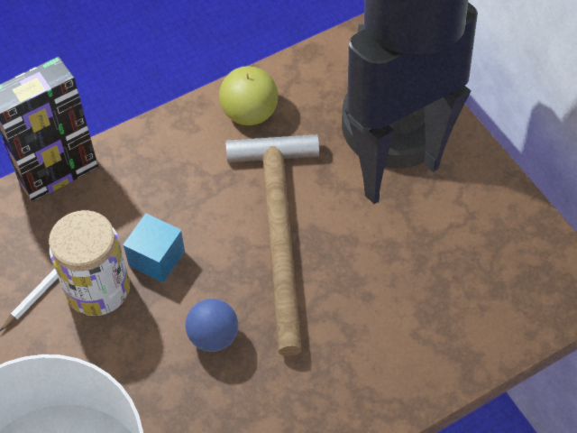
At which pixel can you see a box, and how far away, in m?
(45, 129), 1.185 m

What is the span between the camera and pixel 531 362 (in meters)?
1.154

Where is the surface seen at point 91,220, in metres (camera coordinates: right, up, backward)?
(-0.205, -0.004, -1.119)

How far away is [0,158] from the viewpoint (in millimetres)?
2084

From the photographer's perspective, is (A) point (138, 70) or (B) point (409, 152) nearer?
(B) point (409, 152)

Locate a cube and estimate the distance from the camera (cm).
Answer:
(154, 247), 117.9 cm

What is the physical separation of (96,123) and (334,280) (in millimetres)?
1048

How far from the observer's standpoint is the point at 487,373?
1.148 metres

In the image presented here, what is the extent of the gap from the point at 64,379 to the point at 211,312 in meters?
0.164

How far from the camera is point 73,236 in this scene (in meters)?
1.109

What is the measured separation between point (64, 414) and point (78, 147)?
0.311 m

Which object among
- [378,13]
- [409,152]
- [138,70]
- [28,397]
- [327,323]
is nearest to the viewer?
[378,13]

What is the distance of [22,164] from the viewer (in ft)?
3.957

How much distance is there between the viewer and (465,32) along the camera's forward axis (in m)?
0.769

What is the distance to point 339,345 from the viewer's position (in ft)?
3.826

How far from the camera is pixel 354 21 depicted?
1.417 metres

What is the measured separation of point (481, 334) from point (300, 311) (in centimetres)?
20.0

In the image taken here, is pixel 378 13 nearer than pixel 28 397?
Yes

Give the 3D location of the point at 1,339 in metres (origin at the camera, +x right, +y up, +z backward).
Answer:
(-0.313, -0.134, -1.172)
